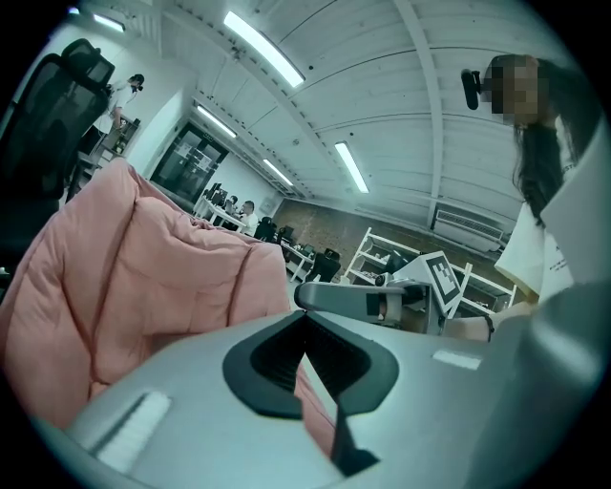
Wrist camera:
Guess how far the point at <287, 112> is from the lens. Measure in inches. 76.6 in.
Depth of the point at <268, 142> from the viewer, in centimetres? 345.1 cm.
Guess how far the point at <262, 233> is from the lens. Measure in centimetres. 325.9 cm.
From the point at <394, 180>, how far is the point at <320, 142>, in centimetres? 167.7 cm.
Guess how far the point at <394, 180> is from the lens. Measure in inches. 96.8 in.
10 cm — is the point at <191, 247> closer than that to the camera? No.
